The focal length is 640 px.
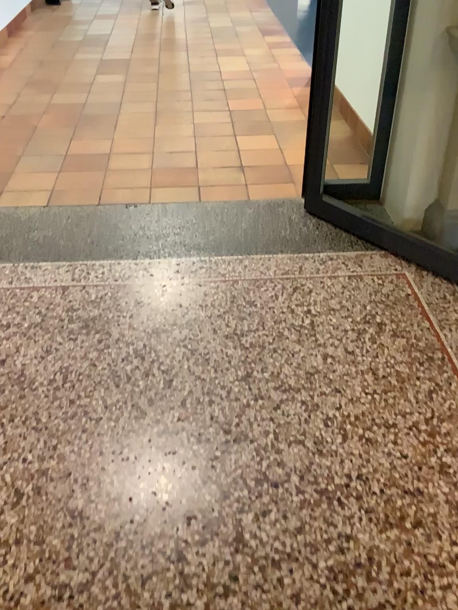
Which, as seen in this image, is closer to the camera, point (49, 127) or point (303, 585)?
point (303, 585)

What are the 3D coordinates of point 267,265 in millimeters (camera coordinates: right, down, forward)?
(163, -166, 2659)

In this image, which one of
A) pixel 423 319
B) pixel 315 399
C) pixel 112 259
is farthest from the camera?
pixel 112 259

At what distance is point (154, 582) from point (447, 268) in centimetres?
167

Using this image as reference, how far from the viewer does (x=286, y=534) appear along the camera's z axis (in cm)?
162

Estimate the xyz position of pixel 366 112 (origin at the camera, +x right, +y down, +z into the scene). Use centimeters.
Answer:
(79, -110, 359)

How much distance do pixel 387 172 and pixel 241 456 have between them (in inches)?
65.0

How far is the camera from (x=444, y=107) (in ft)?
8.35

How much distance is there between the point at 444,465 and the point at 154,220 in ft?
5.67

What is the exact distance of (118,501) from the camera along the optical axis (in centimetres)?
169

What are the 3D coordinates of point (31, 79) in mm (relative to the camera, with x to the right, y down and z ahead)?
(-1543, -1760, 4885)

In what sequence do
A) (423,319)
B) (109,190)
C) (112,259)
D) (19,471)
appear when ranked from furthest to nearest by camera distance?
(109,190) > (112,259) > (423,319) > (19,471)

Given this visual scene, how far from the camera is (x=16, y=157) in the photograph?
361cm

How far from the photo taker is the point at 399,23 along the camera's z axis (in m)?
2.54

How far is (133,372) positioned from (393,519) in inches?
36.4

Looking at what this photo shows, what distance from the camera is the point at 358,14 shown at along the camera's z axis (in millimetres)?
3543

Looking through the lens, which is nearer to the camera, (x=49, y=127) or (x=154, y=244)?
(x=154, y=244)

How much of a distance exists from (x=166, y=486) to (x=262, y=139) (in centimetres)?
262

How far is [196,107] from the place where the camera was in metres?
4.36

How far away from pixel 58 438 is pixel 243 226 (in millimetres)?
1418

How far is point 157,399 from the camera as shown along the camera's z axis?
6.59 ft

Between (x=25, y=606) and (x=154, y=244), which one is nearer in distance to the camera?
(x=25, y=606)

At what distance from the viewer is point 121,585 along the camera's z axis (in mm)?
1507
